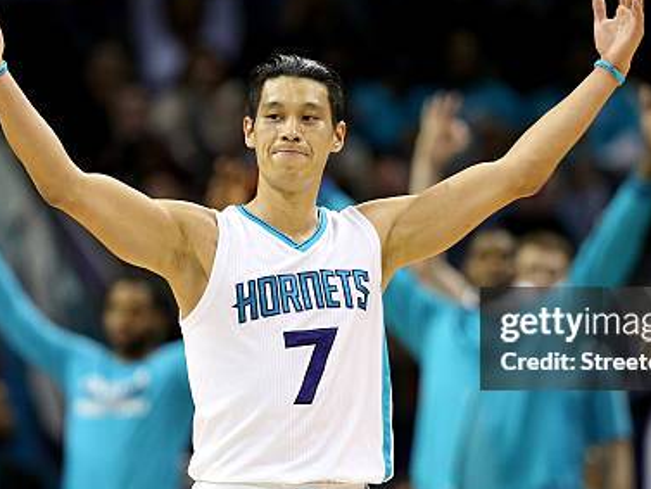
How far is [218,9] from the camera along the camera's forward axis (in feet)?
105

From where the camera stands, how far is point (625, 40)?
12.9 meters

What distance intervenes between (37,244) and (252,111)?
14.8m

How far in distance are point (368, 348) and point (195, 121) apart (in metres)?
18.1

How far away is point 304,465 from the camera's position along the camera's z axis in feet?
39.6

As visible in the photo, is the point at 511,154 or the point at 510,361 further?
the point at 510,361

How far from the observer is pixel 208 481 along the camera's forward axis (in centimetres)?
1221

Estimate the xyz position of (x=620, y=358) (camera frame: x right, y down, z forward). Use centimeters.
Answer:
(122, 47, 1774)

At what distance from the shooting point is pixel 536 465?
2004cm

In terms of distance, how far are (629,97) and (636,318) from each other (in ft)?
43.4

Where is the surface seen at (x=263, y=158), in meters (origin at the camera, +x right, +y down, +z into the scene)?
(-0.18, -0.25, 12.41)

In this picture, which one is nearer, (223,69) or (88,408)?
(88,408)

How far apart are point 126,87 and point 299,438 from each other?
18.7 metres

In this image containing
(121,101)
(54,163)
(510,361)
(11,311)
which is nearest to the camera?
(54,163)

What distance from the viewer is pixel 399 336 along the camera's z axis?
21.4 meters

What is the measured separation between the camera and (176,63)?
31857 millimetres

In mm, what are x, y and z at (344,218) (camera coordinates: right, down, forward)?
(56, -77, 12781)

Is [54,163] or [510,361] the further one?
[510,361]

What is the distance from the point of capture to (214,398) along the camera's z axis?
12203 mm

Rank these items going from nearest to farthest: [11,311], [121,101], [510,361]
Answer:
[510,361] < [11,311] < [121,101]

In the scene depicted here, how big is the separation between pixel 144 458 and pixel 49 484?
4.94m

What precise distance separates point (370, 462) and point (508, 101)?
62.4 feet

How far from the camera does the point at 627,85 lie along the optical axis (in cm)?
3086
